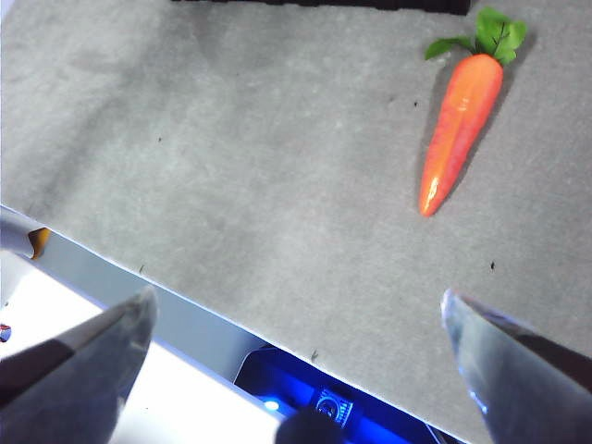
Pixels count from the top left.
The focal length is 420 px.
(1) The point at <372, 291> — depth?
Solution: It's roughly 35.3cm from the lens.
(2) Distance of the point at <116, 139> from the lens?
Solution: The point at <116, 139> sits about 53.2cm away.
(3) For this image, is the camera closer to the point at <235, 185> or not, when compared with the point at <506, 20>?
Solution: No.
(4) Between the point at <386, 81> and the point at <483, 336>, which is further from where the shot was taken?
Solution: The point at <386, 81>, I'd say.
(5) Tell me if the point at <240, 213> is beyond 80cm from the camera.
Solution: No.
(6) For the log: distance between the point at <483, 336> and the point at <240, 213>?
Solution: roughly 33.7cm
